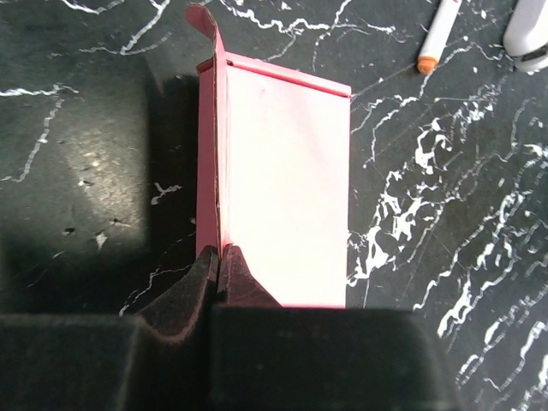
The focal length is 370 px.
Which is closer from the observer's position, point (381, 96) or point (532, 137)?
point (381, 96)

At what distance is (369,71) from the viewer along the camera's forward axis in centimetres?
24.5

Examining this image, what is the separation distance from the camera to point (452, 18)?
11.05 inches

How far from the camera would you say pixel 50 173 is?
0.458 feet

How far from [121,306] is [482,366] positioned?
0.322 m

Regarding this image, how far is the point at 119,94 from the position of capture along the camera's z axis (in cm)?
15.5

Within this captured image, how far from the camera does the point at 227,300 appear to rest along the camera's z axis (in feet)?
0.284

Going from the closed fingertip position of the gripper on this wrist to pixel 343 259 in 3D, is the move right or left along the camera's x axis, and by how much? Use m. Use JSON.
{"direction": "right", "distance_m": 0.057}

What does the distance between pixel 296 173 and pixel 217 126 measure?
4.9 cm

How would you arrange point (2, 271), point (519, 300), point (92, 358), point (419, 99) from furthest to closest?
point (519, 300) → point (419, 99) → point (2, 271) → point (92, 358)

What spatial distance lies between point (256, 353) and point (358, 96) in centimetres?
23.0

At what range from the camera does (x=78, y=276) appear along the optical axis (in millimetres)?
146

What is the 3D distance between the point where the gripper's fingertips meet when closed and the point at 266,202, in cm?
3.3

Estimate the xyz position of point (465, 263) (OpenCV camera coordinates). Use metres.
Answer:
(0.155, 0.047, 0.316)

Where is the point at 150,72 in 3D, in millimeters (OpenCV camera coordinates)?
(-56, -60, 162)

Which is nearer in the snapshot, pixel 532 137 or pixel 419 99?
pixel 419 99

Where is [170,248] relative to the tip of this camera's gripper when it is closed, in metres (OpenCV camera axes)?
(-0.027, 0.001, 0.022)

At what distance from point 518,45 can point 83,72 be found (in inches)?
13.68

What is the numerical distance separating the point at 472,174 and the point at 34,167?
12.38 inches

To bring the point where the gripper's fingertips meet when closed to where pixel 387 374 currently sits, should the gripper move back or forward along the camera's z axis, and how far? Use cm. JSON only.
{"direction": "back", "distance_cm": 11.7}

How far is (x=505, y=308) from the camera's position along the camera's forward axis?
0.359 metres

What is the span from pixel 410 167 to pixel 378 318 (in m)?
0.256

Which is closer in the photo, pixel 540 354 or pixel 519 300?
pixel 519 300

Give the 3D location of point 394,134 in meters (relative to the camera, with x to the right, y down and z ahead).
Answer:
(0.081, -0.049, 0.260)

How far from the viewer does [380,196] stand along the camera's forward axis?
10.01 inches

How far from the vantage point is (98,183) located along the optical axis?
0.150 meters

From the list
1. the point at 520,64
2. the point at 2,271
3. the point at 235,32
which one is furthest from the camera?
the point at 520,64
